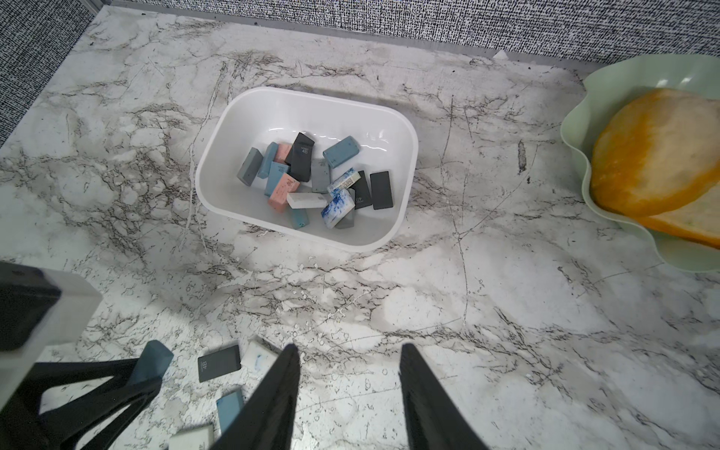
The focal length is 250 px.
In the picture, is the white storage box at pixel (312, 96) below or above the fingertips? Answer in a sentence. The white storage box at pixel (312, 96) appears above the fingertips in the picture.
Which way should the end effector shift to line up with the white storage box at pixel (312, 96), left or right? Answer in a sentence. For alignment with the white storage box at pixel (312, 96), the direction of travel is left.
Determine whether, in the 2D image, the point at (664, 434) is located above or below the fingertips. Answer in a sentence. The point at (664, 434) appears below the fingertips in the 2D image.
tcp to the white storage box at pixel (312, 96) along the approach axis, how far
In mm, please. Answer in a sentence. Along where the gripper points, the separation between its tips and the white storage box at pixel (312, 96) is 281 mm.
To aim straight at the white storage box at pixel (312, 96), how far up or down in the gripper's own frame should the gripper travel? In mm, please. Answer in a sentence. In the tool frame, the white storage box at pixel (312, 96)'s up/down displacement from the approach line is 74 mm up.
